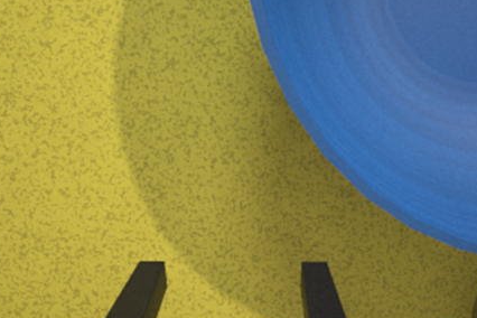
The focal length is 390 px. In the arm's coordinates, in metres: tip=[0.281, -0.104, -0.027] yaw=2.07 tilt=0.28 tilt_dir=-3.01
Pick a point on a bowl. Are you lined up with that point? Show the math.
Bowl: pixel (456, 49)
Going straight down, the gripper lands at: (232, 236)
Offset right in the picture ≈ 0.088 m
Offset up in the picture ≈ 0.073 m
Picture right, in the arm's axes = (cos(yaw), sin(yaw)) = (cos(2.07), sin(2.07)) = (-0.479, 0.878)
Picture up, in the arm's axes = (-sin(yaw), cos(yaw)) = (-0.878, -0.479)
Move = offset right * picture right + offset up * picture up = 0.088 * (-0.479, 0.878) + 0.073 * (-0.878, -0.479) = (-0.106, 0.042) m
Goal = tip + move = (0.281, -0.104) + (-0.106, 0.042) = (0.175, -0.062) m
Length of the move = sqrt((-0.106)^2 + 0.042^2) = 0.114 m
Lined up (within 0.02 m)? 0.114 >= 0.02, so no
